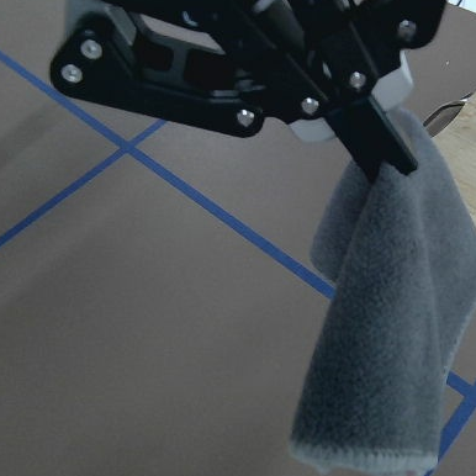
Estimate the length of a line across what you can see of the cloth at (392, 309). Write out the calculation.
Real span ≈ 12.3 cm
Opposite edges: (368, 472), (420, 124)
Apparent span = √((420 − 368)² + (472 − 124)²) = 352 px
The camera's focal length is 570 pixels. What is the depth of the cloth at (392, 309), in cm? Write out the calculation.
Distance = focal length × real span ÷ apparent span = 570 × 12.3 ÷ 352 = 19.9 cm
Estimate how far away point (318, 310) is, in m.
0.460
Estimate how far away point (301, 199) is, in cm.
53.0
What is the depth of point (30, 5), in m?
0.761
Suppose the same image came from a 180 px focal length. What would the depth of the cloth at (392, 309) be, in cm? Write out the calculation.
Distance = focal length × real span ÷ apparent span = 180 × 12.3 ÷ 352 = 6.3 cm
